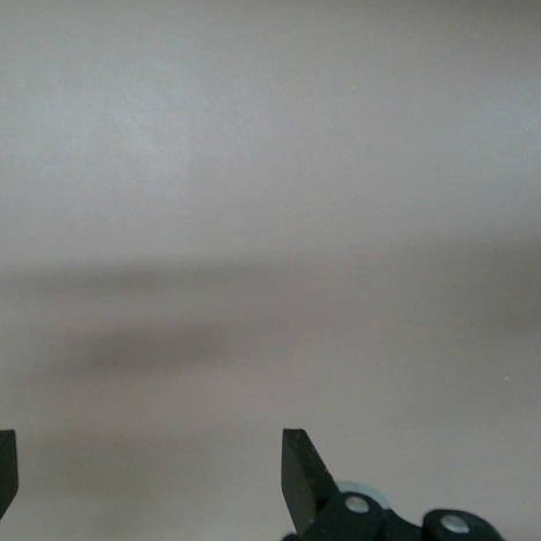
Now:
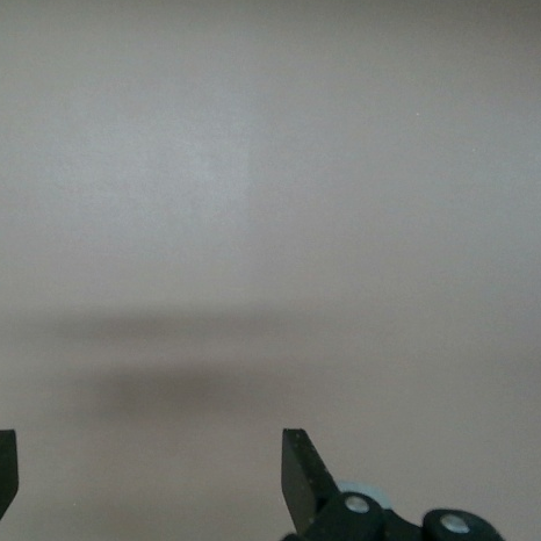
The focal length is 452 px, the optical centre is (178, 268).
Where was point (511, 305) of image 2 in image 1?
[434, 269]
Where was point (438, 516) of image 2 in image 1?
on the gripper
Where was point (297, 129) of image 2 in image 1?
[237, 102]
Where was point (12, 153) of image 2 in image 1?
out of view
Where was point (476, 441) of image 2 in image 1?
[400, 391]
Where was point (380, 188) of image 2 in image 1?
[316, 160]
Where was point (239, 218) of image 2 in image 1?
[182, 190]
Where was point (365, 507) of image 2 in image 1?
on the gripper
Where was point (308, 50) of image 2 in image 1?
[247, 21]
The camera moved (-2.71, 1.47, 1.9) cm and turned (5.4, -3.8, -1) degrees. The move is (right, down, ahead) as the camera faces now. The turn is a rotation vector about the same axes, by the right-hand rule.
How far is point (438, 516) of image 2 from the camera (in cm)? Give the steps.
Match in image 1: it moves with the camera, so can't triangulate
Depth ≈ 9.8 cm
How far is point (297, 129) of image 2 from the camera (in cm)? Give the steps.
Match in image 1: (237, 102)
Lens distortion: small
Corrected for the turn = (237, 102) rotated by (-5.4, 3.8, 1) degrees = (268, 149)
Shift in x = 268 - 297 = -29 px
Pixels from centre = 268 - 178 = 90 px
Depth = (focal length × move right - pixels from centre × move ahead) / shift = (452 × (-2.71) - 90 × 1.9) / (-29) = (-1224.92 - 171) / (-29) = -1395.92 / (-29) = 48.1 cm
